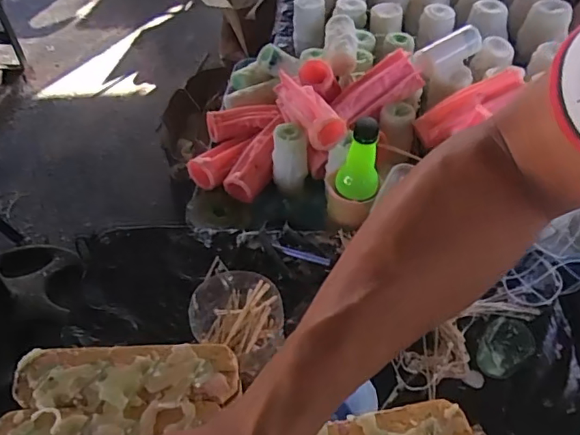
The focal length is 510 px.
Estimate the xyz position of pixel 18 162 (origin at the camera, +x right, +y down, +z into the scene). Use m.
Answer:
(-1.133, -0.229, 2.132)

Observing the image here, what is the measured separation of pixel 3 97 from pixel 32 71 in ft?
0.79

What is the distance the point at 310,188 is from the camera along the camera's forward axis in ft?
2.71

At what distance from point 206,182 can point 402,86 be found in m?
0.34

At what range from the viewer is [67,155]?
219.4cm

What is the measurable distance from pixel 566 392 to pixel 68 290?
141.1cm

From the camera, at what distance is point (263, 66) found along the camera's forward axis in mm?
955

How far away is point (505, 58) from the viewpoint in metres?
0.92

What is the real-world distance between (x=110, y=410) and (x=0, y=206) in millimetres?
1826

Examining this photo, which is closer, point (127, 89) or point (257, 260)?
point (257, 260)

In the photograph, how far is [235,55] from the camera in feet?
6.52

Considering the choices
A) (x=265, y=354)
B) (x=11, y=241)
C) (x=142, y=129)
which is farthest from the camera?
(x=142, y=129)

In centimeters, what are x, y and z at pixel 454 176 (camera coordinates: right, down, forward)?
(10.3, -2.6, 32.5)

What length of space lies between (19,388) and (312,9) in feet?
2.83

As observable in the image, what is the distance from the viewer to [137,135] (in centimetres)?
207.1

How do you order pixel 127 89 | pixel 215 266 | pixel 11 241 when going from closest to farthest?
1. pixel 215 266
2. pixel 11 241
3. pixel 127 89

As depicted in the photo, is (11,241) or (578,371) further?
(11,241)

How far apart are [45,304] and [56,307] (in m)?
0.03

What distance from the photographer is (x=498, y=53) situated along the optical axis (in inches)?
36.33

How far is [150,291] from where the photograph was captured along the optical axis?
0.67 meters

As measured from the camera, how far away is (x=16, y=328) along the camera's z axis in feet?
4.91

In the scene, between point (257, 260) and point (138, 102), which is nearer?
point (257, 260)

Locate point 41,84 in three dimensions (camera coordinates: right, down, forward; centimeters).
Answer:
(-120.2, -64.5, 247.8)
